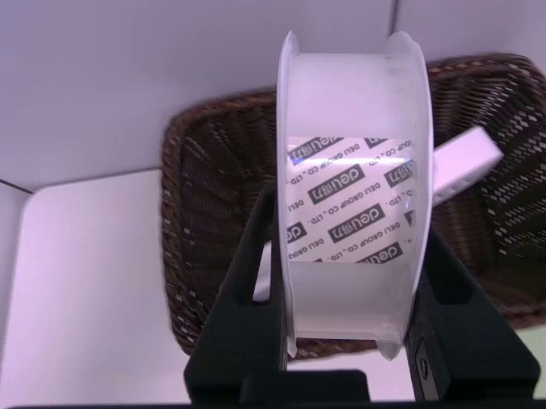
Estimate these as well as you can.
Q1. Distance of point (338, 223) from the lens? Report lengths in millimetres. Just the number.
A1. 81

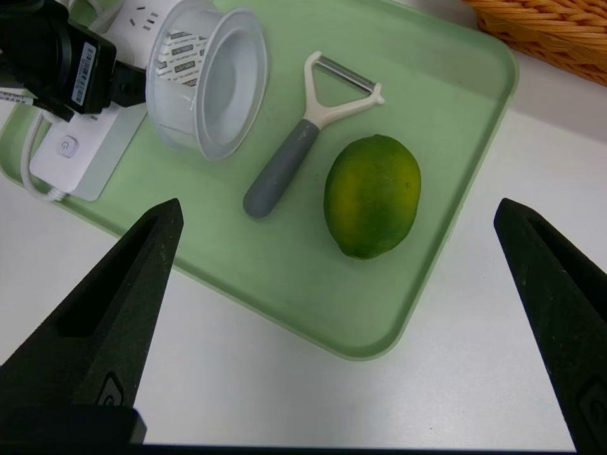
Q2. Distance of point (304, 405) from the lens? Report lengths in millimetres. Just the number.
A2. 303

